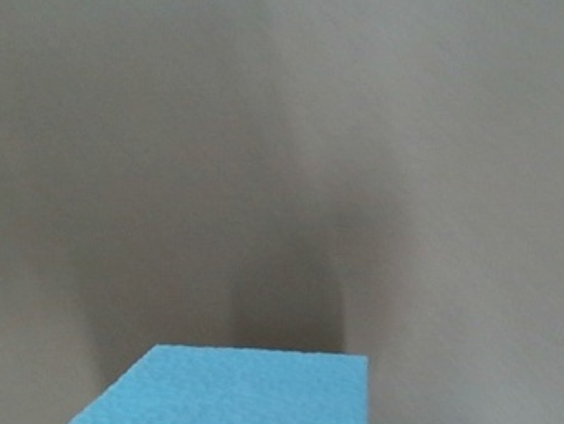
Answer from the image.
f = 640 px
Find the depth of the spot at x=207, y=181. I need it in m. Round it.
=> I'd estimate 0.19 m.
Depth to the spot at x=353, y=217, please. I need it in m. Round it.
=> Close to 0.19 m.
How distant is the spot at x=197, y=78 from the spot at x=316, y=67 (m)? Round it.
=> Around 0.03 m.
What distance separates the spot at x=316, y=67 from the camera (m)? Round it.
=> It's about 0.19 m away.
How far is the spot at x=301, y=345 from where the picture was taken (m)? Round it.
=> I'd estimate 0.19 m.
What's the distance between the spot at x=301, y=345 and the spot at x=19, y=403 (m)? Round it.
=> About 0.09 m, straight-line.
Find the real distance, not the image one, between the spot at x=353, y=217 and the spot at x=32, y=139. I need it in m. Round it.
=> About 0.10 m, straight-line.
